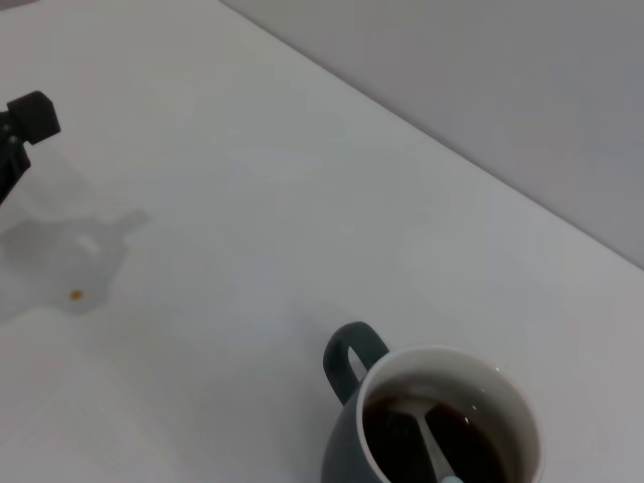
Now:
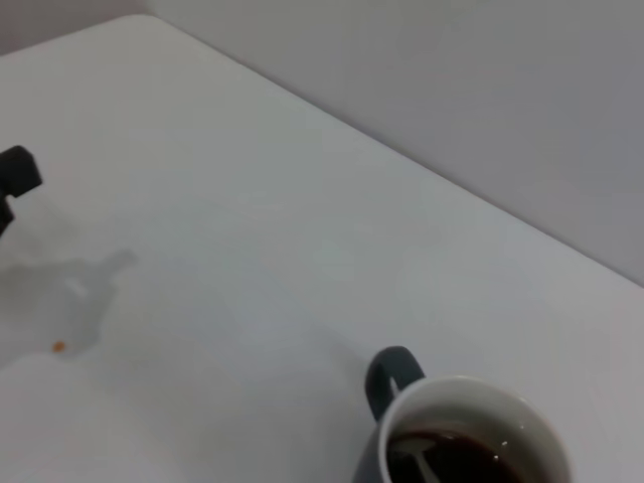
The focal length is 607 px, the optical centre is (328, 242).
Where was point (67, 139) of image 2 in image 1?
[86, 94]
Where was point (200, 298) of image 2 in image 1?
[210, 265]
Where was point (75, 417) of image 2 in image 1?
[81, 370]
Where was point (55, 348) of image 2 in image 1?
[65, 301]
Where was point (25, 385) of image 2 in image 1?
[33, 335]
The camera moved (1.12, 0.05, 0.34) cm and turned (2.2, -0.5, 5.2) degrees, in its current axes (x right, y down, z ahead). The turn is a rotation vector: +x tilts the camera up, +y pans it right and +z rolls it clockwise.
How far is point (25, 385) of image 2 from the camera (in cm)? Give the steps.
Same point in image 1: (33, 335)
Lens distortion: small
With the camera's turn undone = (33, 335) rotated by (-2.2, 0.5, -5.2) degrees = (48, 385)
Parallax in x = 48 - 25 = 23 px
Pixels from centre = 48 - 328 = -280 px
Depth = (focal length · move right - pixels from centre · move ahead) / parallax = (607 · 1.12 - (-280) · 0.34) / 23 = (679.84 - (-95.2)) / 23 = 775.04 / 23 = 33.7 cm
